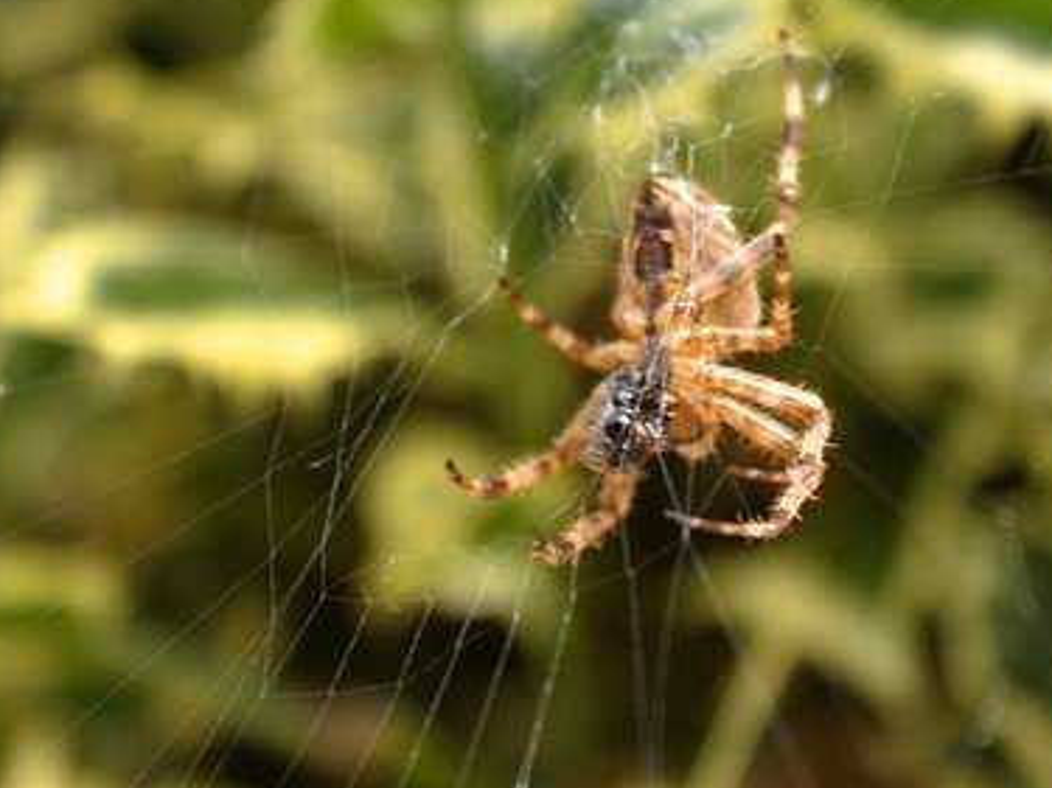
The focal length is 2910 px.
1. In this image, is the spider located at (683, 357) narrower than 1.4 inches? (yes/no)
Yes
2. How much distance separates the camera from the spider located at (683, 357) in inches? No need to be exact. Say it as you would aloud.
Six inches
